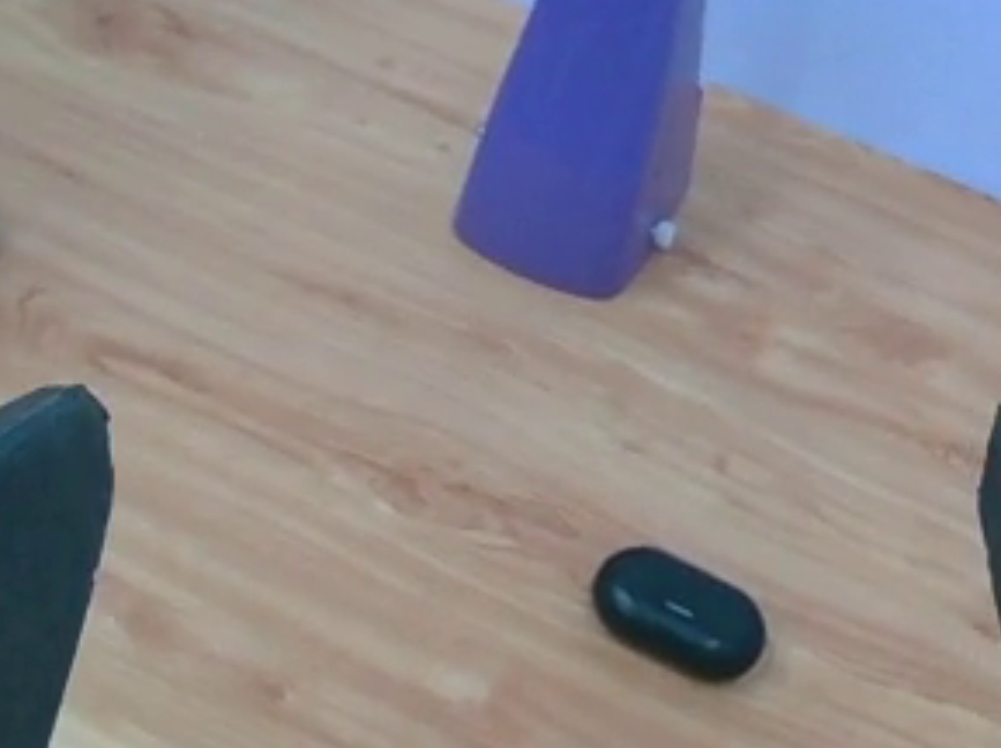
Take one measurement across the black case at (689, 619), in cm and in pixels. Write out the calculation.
Actual size: about 6.8 cm
Opposite edges: (595, 573), (763, 656)
Size in pixels = sqrt((763 - 595)^2 + (656 - 573)^2) = 187 px
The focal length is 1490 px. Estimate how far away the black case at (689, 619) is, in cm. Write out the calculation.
Distance = focal length * actual size / size in pixels = 1490 * 6.8 / 187 = 54.2 cm
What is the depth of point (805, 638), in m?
0.574
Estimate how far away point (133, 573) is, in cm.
53.3
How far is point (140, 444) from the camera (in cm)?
57.5
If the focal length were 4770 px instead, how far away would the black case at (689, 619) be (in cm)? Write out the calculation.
Distance = focal length * actual size / size in pixels = 4770 * 6.8 / 187 = 173.5 cm
